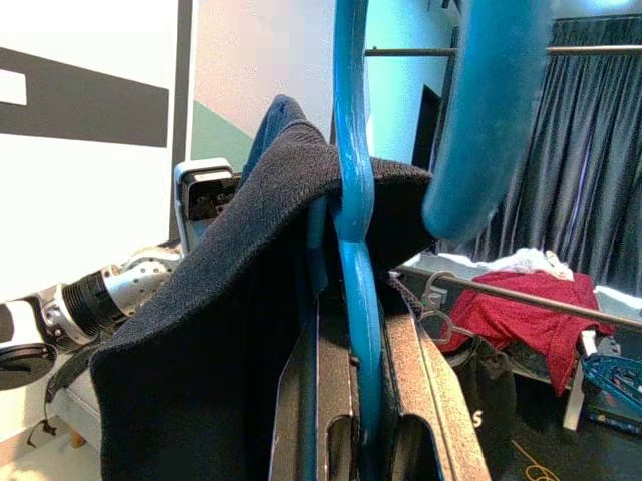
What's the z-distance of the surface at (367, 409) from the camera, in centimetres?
The camera is 6.8 centimetres from the surface at (367, 409).
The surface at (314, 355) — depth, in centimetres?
I'd say 6.7 centimetres.
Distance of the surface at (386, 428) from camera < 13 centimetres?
yes
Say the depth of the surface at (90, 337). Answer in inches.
Looks like 13.2 inches.
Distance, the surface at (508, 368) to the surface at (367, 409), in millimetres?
Estimated: 912 millimetres.
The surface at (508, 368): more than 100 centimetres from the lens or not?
no
